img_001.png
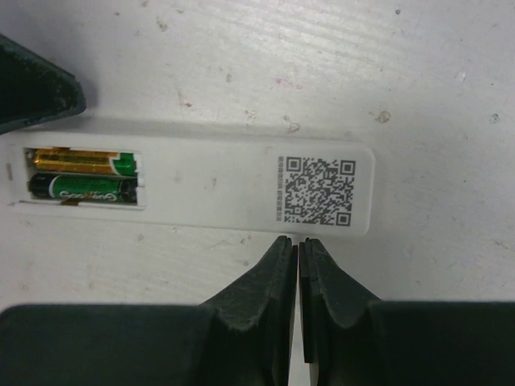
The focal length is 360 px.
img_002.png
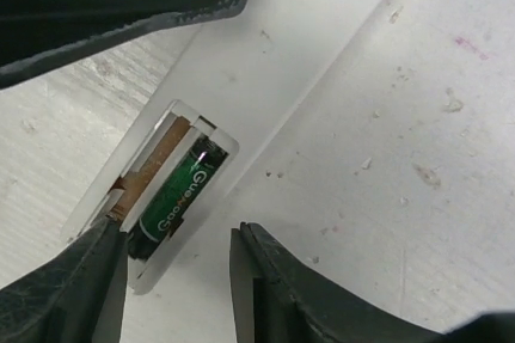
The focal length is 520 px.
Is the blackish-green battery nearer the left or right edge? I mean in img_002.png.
left
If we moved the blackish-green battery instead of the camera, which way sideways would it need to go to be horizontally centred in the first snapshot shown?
right
